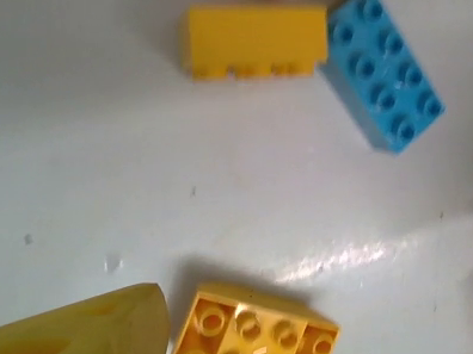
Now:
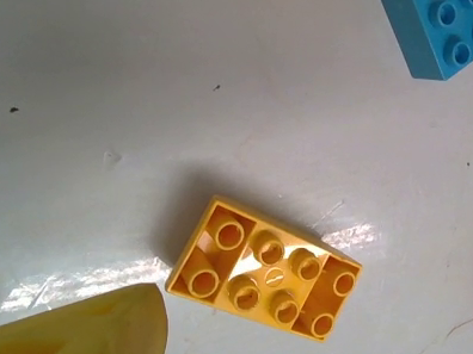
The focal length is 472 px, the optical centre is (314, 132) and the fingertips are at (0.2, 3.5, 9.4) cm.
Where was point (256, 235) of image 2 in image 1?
[236, 317]
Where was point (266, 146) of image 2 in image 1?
[244, 232]
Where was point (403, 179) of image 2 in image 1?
[377, 240]
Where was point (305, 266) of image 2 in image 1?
[284, 337]
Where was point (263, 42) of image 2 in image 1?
[229, 146]
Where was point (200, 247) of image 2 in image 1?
[192, 329]
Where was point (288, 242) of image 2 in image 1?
[266, 318]
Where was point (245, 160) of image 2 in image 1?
[226, 247]
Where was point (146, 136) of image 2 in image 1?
[138, 240]
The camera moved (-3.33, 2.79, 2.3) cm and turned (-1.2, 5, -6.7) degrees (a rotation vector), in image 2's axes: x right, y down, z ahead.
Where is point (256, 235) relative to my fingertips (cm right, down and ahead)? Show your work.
Match in image 1: (236, 317)
Lens distortion: small
Corrected for the turn = (236, 317) rotated by (1.2, -5, 6.7) degrees = (173, 296)
Shift in x = 173 - 256 = -83 px
Pixels from centre = 173 - 314 = -141 px
Depth = (focal length · move right - pixels from centre · move ahead) / shift = (472 · (-3.33) - (-141) · 2.3) / (-83) = (-1571.76 - (-324.3)) / (-83) = -1247.46 / (-83) = 15.0 cm
Right of the camera = (x - centre x) · depth / focal length = (256 - 314) · 15.0 / 472 = -1.8 cm
Down from the camera = (y - centre y) · depth / focal length = (235 - 132) · 15.0 / 472 = 3.3 cm
From the fingertips = (right, down, depth) - fingertips = (-1.8, 3.3, 15.0) - (0.2, 3.5, 9.4) = (-2.0, -0.2, 5.6) cm
Between the fingers? no
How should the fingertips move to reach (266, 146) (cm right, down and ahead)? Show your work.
Match in image 1: (244, 232)
Lens distortion: small
Corrected for the turn = (244, 232) rotated by (1.2, -5, 6.7) degrees = (191, 212)
Shift in x = 191 - 266 = -75 px
Pixels from centre = 191 - 314 = -123 px
Depth = (focal length · move right - pixels from centre · move ahead) / shift = (472 · (-3.33) - (-123) · 2.3) / (-75) = (-1571.76 - (-282.9)) / (-75) = -1288.86 / (-75) = 17.2 cm
Right of the camera = (x - centre x) · depth / focal length = (266 - 314) · 17.2 / 472 = -1.7 cm
Down from the camera = (y - centre y) · depth / focal length = (146 - 132) · 17.2 / 472 = 0.5 cm
From the fingertips = (right, down, depth) - fingertips = (-1.7, 0.5, 17.2) - (0.2, 3.5, 9.4) = (-1.9, -3.0, 7.8) cm
Between the fingers? no
